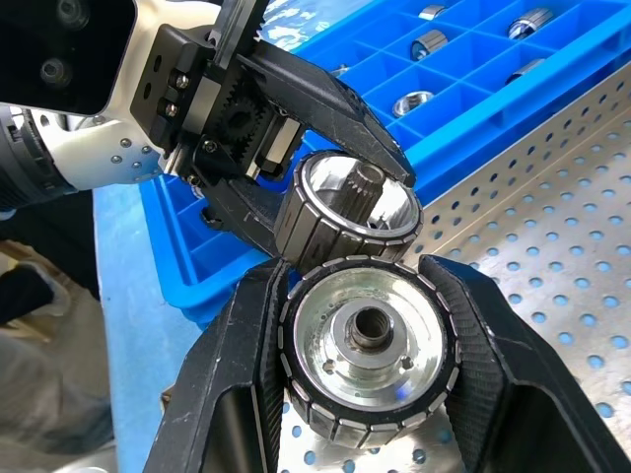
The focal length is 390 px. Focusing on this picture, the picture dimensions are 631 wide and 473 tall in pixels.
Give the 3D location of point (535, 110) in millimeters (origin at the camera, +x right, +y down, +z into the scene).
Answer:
(137, -74, 227)

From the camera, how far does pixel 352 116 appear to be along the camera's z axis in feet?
0.355

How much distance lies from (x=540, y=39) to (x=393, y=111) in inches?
4.50

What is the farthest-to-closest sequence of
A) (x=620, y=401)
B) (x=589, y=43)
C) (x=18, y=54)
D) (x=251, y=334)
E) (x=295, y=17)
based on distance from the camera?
(x=295, y=17) → (x=589, y=43) → (x=620, y=401) → (x=18, y=54) → (x=251, y=334)

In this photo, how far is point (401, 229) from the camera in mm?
99

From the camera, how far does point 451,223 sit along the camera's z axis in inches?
9.03

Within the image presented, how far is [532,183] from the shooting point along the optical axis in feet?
0.783

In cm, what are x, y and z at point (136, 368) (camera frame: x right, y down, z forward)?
(-10.3, 8.1, 23.6)

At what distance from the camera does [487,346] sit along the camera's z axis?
0.062 m

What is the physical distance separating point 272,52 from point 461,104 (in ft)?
0.645

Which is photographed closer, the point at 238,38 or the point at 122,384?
the point at 238,38

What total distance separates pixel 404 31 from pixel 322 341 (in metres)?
0.378

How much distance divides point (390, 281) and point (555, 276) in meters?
0.160

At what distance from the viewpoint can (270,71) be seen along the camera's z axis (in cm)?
11.7

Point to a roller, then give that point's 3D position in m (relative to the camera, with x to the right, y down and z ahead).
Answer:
[367, 340], at (0.011, 0.019, 0.070)

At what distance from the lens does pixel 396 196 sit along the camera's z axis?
0.107m

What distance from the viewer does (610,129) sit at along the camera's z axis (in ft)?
0.802

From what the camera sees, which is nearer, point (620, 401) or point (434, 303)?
point (434, 303)
